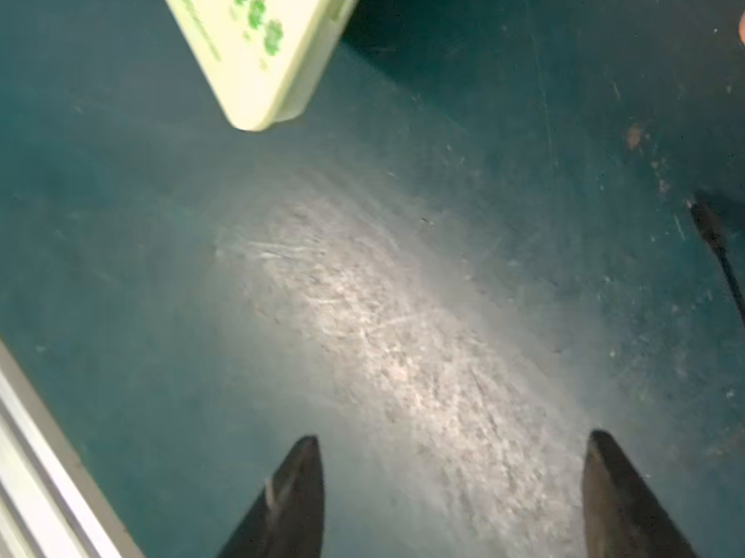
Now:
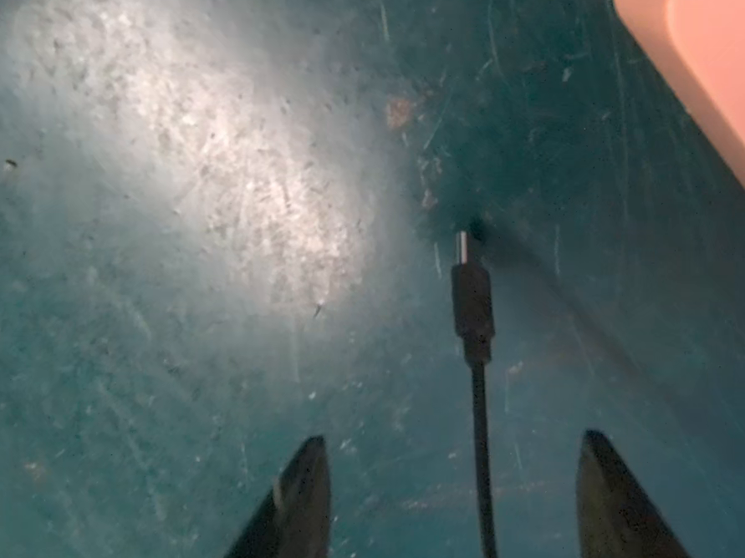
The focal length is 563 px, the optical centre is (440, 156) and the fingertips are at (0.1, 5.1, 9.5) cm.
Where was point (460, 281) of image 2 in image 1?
[695, 223]
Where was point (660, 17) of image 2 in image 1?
out of view
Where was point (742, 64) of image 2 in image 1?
out of view
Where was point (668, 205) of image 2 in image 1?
out of view
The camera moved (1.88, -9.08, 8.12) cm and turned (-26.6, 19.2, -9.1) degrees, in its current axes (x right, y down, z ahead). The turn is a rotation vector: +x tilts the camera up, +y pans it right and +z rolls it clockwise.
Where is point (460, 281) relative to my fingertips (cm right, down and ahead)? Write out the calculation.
Match in image 1: (695, 223)
Lens distortion: small
With the camera's turn undone = (695, 223) rotated by (26.6, -19.2, 9.1) degrees = (502, -18)
Shift in y = -18 − 281 = -299 px
Pixels from centre = -18 − 156 = -174 px
Depth = (focal length × move down − pixels from centre × move ahead) / shift = (563 × (-9.08) − (-174) × 8.12) / (-299) = (-5112.04 − (-1412.88)) / (-299) = -3699.16 / (-299) = 12.4 cm
Right of the camera ≈ 0.4 cm
Down from the camera ≈ 2.6 cm
Offset = (right, down, depth) − fingertips = (0.4, 2.6, 12.4) − (0.1, 5.1, 9.5) = (0.3, -2.5, 2.9) cm
Would closing now pinch that exact spot? no
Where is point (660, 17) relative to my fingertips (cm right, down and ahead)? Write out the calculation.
Match in image 1: out of view, so can't triangulate
Estimated depth ≈ 8.8 cm
Right of the camera ≈ 3.4 cm
Down from the camera ≈ -2.0 cm
Offset = (right, down, depth) − fingertips = (3.4, -2.0, 8.8) − (0.1, 5.1, 9.5) = (3.3, -7.1, -0.7) cm
Would closing now pinch that exact spot? no
